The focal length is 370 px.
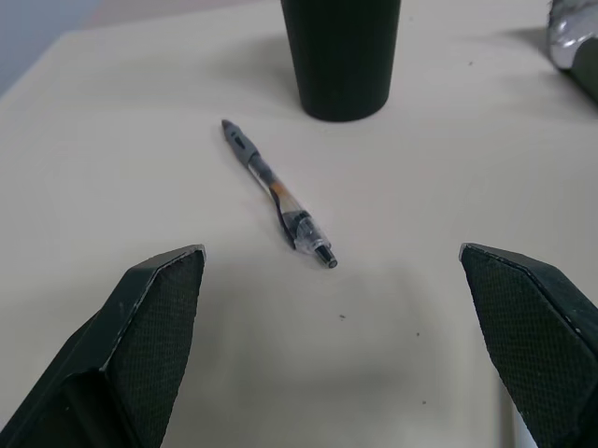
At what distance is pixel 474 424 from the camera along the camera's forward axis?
0.384 feet

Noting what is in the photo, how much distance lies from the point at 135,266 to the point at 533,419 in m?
0.086

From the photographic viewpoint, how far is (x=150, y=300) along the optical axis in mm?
70

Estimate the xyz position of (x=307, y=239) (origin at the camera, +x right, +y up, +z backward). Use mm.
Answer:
(4, -7, -173)

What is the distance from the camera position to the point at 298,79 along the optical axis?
240mm

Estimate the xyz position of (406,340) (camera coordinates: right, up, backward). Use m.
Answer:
(0.039, -0.042, -0.135)

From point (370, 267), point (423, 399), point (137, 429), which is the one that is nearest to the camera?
point (137, 429)

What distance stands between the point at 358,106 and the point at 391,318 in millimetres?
145

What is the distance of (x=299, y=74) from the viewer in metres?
0.233

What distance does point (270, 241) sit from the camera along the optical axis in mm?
177

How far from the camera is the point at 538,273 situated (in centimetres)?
7.3

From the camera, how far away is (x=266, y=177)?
0.663ft

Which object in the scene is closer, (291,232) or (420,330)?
(420,330)

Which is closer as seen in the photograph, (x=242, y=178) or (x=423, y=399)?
(x=423, y=399)

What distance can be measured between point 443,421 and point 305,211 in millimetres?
105

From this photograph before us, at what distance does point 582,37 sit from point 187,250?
1.015 feet

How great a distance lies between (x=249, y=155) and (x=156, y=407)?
164mm

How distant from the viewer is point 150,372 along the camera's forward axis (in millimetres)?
68

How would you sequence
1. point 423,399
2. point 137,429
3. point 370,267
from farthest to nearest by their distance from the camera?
point 370,267 > point 423,399 > point 137,429

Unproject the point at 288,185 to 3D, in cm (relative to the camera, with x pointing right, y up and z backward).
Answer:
(-0.6, 2.2, -20.3)

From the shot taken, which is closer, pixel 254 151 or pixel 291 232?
pixel 291 232

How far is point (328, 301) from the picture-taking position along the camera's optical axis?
0.152m
